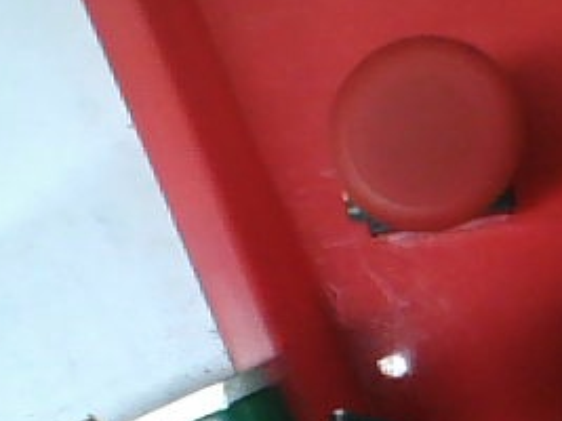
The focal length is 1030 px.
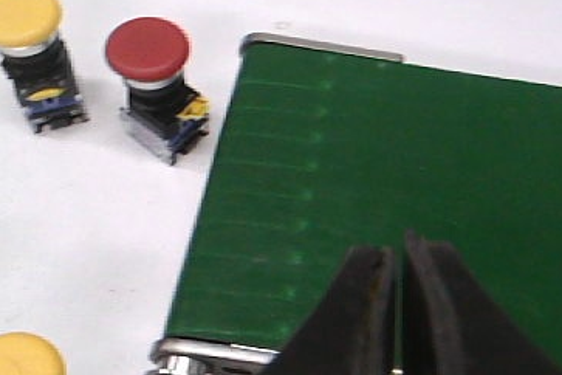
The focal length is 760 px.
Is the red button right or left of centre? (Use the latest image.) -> left
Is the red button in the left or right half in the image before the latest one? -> right
